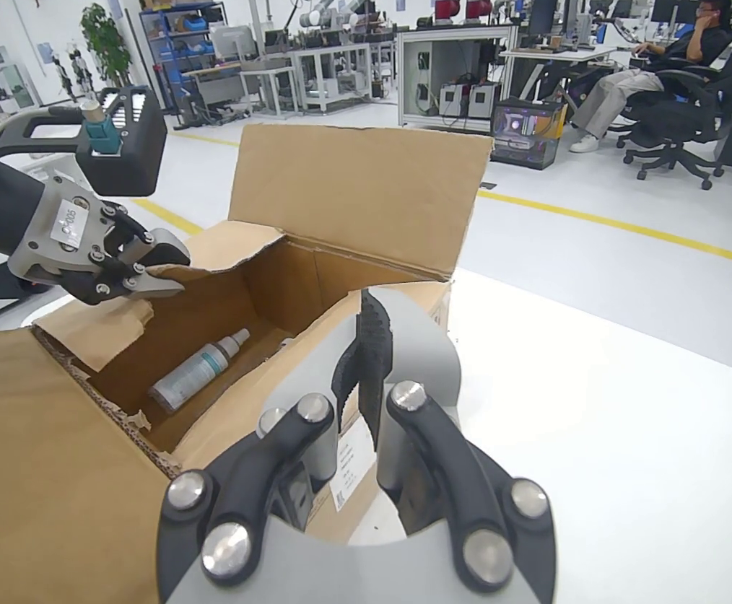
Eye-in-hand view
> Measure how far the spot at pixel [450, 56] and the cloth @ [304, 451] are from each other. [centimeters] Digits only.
Not found.
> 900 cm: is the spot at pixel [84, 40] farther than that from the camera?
No.
